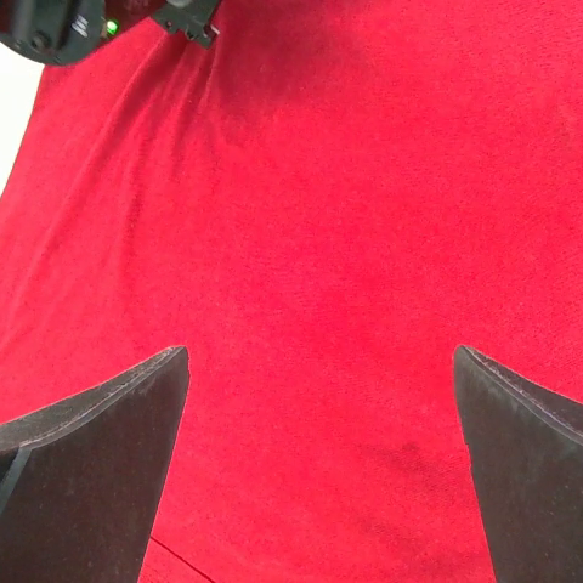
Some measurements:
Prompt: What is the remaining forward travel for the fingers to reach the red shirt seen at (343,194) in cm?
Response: 14.1 cm

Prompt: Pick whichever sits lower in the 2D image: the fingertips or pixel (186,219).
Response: the fingertips

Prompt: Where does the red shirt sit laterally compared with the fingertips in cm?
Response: 1.2 cm to the right

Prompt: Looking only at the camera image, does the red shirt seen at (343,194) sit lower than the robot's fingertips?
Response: no

